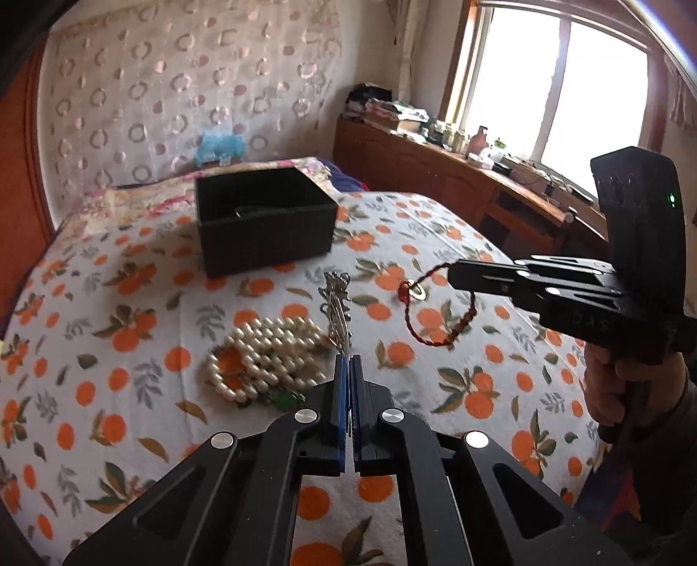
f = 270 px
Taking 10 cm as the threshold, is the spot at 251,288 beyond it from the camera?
Yes

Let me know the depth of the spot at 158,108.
Approximately 113.5 cm

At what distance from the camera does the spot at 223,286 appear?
Approximately 21.7 cm

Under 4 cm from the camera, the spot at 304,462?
No

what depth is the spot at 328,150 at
Approximately 209.0 cm

